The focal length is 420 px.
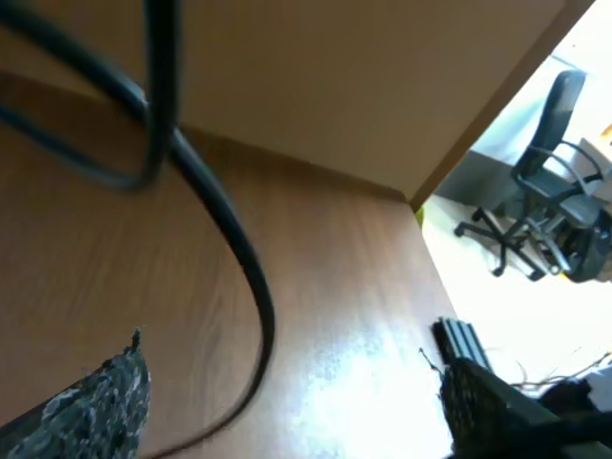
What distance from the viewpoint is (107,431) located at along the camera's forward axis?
3.14 inches

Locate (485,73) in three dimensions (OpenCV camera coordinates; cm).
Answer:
(30.7, -26.8, 70.7)

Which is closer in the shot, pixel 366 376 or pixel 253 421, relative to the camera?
pixel 253 421

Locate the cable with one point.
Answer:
(241, 260)

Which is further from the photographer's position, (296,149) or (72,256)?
(296,149)

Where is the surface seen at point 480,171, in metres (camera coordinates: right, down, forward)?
(1.197, -0.400, 2.844)

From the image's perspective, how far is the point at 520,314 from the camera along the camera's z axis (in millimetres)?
2332

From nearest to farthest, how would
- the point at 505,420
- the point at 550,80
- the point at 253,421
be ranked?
1. the point at 505,420
2. the point at 253,421
3. the point at 550,80

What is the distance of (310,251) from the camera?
630mm

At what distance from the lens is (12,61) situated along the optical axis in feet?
2.178

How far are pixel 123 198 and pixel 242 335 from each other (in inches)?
10.05

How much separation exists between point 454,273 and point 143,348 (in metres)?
2.223

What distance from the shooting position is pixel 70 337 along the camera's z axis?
39.7cm

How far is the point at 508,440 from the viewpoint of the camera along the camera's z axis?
0.245 ft

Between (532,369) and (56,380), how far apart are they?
2.197m

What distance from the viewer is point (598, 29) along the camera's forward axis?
215.8 centimetres

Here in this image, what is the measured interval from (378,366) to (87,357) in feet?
1.075

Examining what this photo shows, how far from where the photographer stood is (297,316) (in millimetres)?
526
